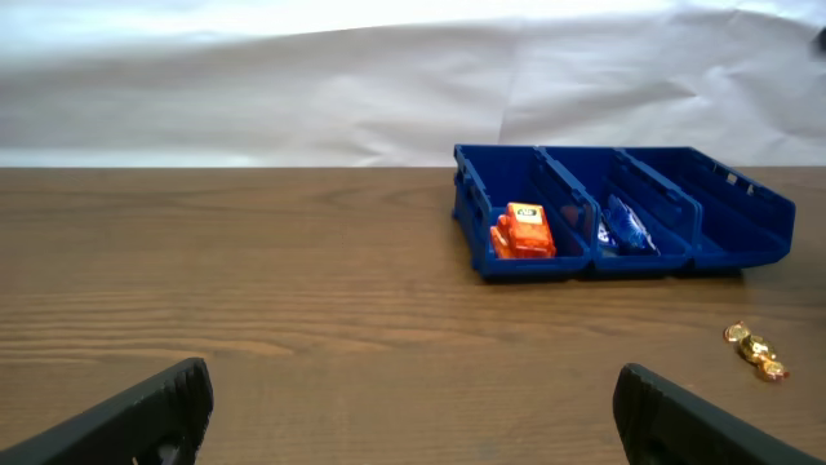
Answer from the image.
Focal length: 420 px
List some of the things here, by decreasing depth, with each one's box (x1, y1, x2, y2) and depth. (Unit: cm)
1. blue wrapped candy: [598, 217, 620, 256]; 41.9 cm
2. orange snack packet: [490, 226, 514, 258]; 41.7 cm
3. blue wrapped candy: [604, 194, 660, 254]; 40.7 cm
4. orange snack packet: [506, 203, 556, 258]; 39.3 cm
5. blue plastic bin: [453, 145, 795, 278]; 37.5 cm
6. gold wrapped candy: [724, 320, 789, 381]; 32.7 cm

